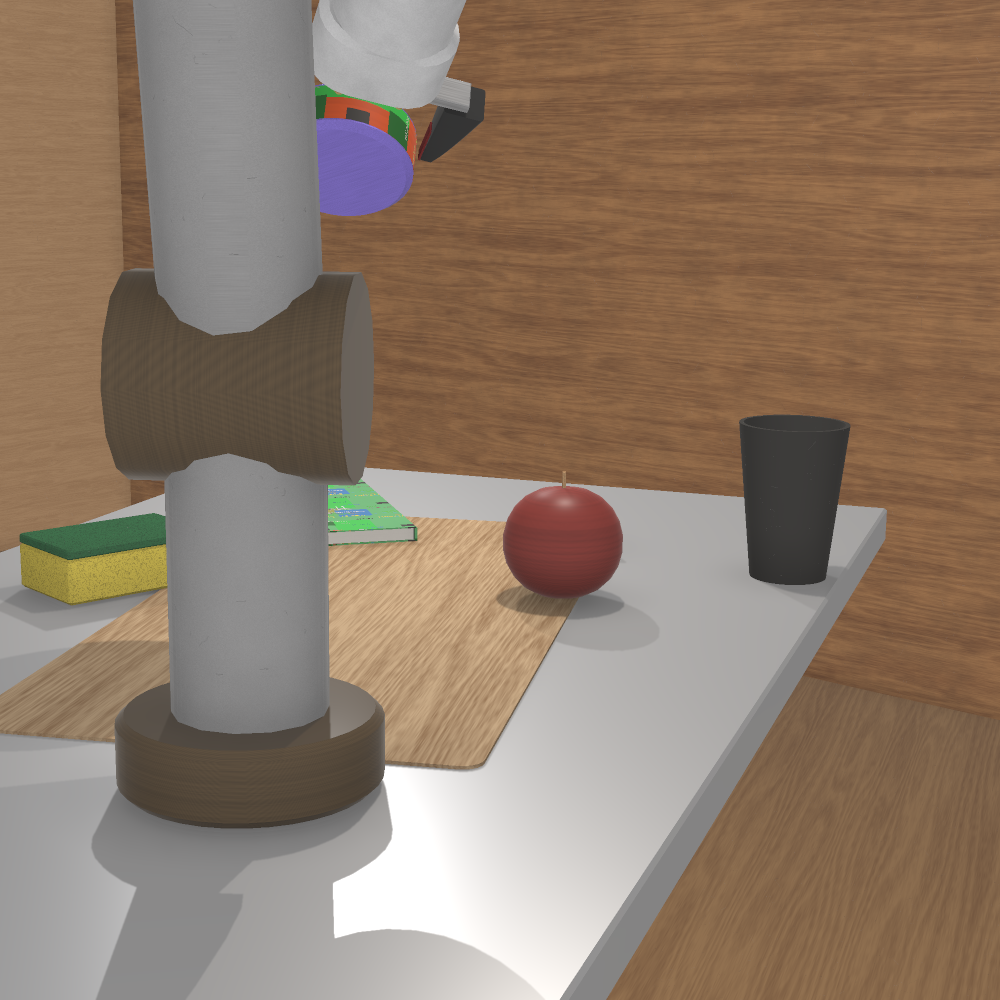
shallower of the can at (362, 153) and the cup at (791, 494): The can
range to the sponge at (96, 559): 109 cm
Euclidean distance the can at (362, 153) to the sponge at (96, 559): 31 cm
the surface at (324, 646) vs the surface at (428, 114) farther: The surface at (428, 114)
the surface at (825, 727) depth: 342 cm
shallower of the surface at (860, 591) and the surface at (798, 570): The surface at (798, 570)
